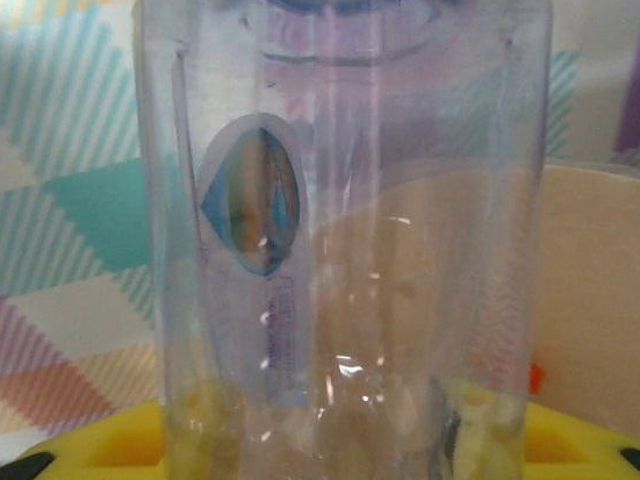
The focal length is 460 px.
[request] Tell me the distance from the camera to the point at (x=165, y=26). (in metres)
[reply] Around 0.232 m
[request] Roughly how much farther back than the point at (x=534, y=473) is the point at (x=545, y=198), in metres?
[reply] Around 0.218 m
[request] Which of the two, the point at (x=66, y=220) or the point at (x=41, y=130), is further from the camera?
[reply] The point at (x=66, y=220)
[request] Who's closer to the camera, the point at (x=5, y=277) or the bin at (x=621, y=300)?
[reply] The bin at (x=621, y=300)
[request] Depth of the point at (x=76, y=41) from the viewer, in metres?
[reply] Around 0.243 m
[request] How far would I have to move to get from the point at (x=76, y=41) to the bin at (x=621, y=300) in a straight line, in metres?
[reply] Around 0.349 m
